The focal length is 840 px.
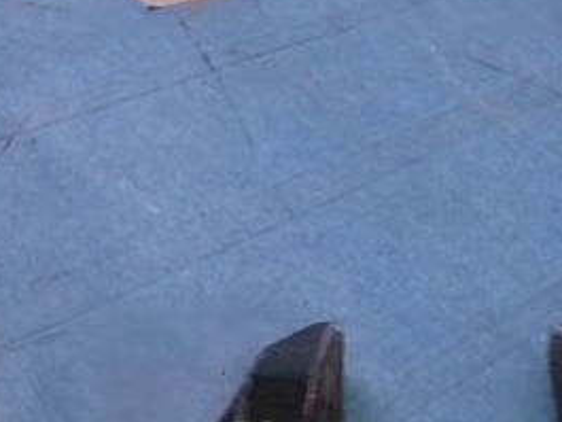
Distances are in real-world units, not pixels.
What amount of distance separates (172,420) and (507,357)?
0.046 m

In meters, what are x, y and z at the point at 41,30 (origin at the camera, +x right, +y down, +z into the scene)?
(-0.046, -0.035, 0.169)

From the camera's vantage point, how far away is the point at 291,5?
18.0 cm

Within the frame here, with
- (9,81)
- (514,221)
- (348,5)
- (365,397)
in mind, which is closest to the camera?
(365,397)

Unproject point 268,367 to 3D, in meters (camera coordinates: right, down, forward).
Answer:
(-0.001, 0.016, 0.085)

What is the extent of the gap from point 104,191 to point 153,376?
0.037 meters

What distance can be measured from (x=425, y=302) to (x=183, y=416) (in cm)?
3.9

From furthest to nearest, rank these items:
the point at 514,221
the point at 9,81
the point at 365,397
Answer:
the point at 9,81 → the point at 514,221 → the point at 365,397

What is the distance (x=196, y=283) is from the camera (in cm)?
12.1

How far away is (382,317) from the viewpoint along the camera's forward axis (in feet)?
0.386

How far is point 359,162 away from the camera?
0.143 metres

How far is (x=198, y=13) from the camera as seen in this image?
0.576ft

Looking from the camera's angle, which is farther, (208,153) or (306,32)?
(306,32)

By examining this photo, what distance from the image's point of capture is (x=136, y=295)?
120 mm

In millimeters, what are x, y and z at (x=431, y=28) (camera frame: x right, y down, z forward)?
(32, -38, 177)

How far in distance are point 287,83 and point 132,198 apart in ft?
0.134

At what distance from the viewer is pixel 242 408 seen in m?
0.078

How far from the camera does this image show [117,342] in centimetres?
11.4

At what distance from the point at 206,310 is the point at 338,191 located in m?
0.032

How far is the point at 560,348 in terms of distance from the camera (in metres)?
0.096

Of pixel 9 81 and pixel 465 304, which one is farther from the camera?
pixel 9 81

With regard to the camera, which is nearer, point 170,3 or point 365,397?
point 365,397
